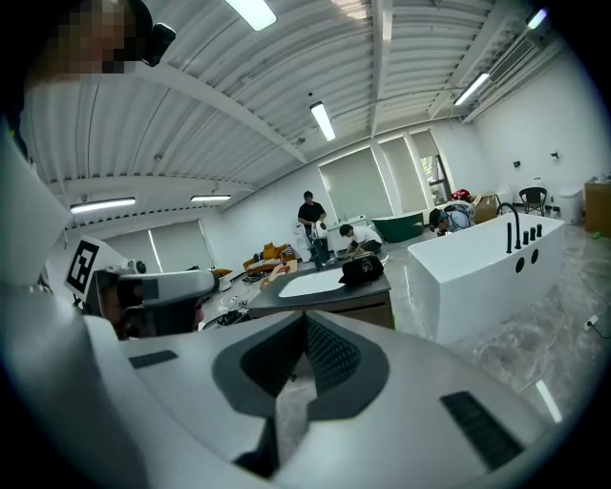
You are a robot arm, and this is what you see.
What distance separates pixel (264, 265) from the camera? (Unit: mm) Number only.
4490

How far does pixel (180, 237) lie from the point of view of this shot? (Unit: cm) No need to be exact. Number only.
388

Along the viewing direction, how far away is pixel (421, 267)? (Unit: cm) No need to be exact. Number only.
94

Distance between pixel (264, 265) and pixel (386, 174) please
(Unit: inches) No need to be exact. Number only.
178

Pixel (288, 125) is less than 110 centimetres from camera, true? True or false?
false

